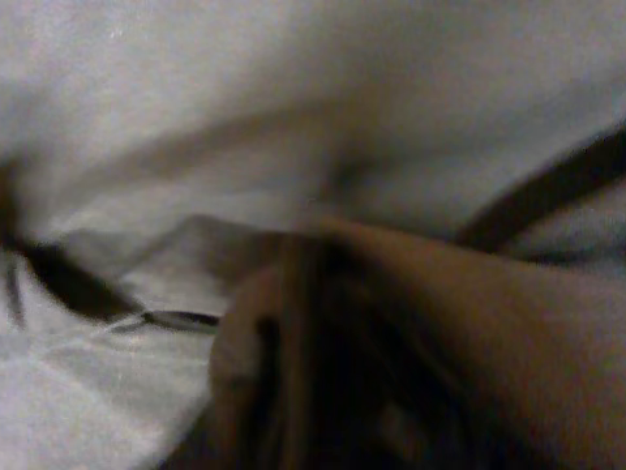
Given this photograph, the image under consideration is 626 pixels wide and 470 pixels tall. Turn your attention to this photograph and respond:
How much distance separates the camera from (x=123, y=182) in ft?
0.48

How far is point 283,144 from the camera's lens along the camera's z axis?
0.449ft

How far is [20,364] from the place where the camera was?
0.17 m

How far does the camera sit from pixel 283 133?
0.14 metres

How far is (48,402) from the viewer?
178 millimetres

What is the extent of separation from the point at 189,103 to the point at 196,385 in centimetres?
10.9

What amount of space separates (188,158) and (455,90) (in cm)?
8.7

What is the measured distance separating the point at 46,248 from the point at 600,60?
0.19 metres

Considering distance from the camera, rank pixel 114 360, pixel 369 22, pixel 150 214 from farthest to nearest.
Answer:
pixel 114 360
pixel 150 214
pixel 369 22

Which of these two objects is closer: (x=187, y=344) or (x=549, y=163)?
(x=549, y=163)

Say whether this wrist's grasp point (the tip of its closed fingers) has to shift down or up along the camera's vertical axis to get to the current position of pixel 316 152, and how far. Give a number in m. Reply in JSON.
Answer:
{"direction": "up", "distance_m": 0.061}

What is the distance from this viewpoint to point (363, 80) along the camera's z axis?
0.425 feet

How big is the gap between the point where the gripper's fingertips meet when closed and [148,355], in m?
0.09

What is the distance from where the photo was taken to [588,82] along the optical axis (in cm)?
12.5

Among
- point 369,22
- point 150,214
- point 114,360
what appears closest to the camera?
point 369,22

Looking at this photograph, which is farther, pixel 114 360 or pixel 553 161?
pixel 114 360

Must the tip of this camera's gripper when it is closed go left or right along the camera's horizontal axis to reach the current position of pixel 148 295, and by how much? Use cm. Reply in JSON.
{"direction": "left", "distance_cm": 5.3}

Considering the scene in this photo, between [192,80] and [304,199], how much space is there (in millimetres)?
53

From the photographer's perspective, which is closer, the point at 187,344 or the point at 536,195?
the point at 536,195

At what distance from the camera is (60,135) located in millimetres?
142

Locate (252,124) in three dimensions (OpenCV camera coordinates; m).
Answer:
(-0.020, -0.036, 0.136)

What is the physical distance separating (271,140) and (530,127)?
77mm

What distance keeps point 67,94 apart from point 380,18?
106 mm

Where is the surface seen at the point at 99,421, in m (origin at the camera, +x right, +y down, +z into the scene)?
(-0.094, 0.082, 0.178)

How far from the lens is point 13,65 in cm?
13.6

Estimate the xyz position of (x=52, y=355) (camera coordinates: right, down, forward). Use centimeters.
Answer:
(-11.1, 5.1, 17.0)

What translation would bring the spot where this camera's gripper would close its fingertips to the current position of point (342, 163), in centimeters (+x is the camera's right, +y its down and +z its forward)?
(1.8, -5.7, 4.3)
